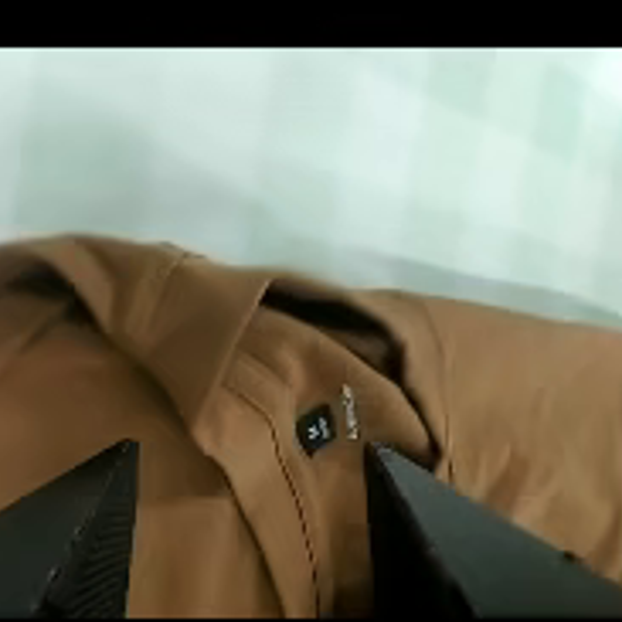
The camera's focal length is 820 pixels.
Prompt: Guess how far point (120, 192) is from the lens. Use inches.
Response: That's 9.1 inches.

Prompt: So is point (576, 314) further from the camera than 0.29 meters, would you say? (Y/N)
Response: Y.

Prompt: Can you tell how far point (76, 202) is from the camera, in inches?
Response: It's about 8.8 inches away.

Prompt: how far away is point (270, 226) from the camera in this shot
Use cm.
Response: About 27.3 centimeters from the camera.

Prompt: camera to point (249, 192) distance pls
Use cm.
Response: 26.5 centimeters, roughly.

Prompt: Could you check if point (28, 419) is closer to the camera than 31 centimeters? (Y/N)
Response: Y.

